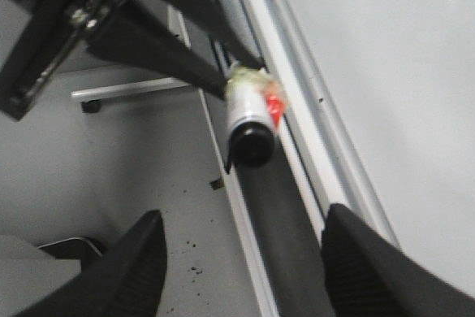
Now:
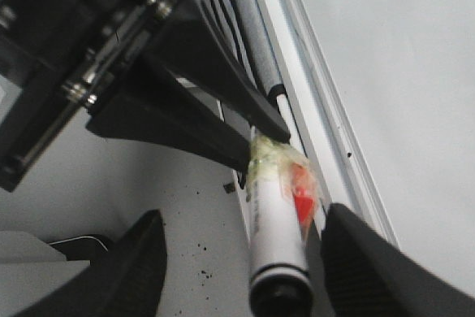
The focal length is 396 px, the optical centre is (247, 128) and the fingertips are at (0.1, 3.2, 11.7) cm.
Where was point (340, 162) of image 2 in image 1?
[313, 108]
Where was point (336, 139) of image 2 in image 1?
[309, 89]
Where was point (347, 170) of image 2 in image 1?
[320, 114]
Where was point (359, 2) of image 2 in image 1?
out of view
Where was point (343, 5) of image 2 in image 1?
out of view
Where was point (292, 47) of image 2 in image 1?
[261, 0]
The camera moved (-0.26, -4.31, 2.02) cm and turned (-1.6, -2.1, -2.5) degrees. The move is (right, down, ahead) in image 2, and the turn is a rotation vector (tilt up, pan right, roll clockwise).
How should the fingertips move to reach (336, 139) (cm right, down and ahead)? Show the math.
Same point in image 1: (309, 89)
Lens distortion: small
With the camera's turn undone = (309, 89) rotated by (1.6, 2.1, 2.5) degrees = (326, 81)
Disparity in y = 81 - 139 = -58 px
Pixels from centre = 81 - 128 = -47 px
Depth = (focal length * move down - pixels from centre * move ahead) / disparity = (396 * (-4.31) - (-47) * 2.02) / (-58) = (-1706.76 - (-94.94)) / (-58) = -1611.82 / (-58) = 27.8 cm
Right of the camera = (x - centre x) * depth / focal length = (336 - 247) * 27.8 / 396 = 6.2 cm
Down from the camera = (y - centre y) * depth / focal length = (139 - 128) * 27.8 / 396 = 0.8 cm
From the fingertips = (right, down, depth) - fingertips = (6.2, 0.8, 27.8) - (0.1, 3.2, 11.7) = (6.1, -2.4, 16.1) cm
Between the fingers? no
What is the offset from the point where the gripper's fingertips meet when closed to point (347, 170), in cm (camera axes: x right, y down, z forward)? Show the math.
Same point in image 1: (320, 114)
Lens distortion: small
With the camera's turn undone = (320, 114) rotated by (1.6, 2.1, 2.5) degrees = (336, 106)
Disparity in y = 106 - 170 = -64 px
Pixels from centre = 106 - 128 = -22 px
Depth = (focal length * move down - pixels from centre * move ahead) / disparity = (396 * (-4.31) - (-22) * 2.02) / (-64) = (-1706.76 - (-44.44)) / (-64) = -1662.32 / (-64) = 26.0 cm
Right of the camera = (x - centre x) * depth / focal length = (347 - 247) * 26.0 / 396 = 6.6 cm
Down from the camera = (y - centre y) * depth / focal length = (170 - 128) * 26.0 / 396 = 2.8 cm
From the fingertips = (right, down, depth) - fingertips = (6.6, 2.8, 26.0) - (0.1, 3.2, 11.7) = (6.5, -0.4, 14.3) cm
Between the fingers? no
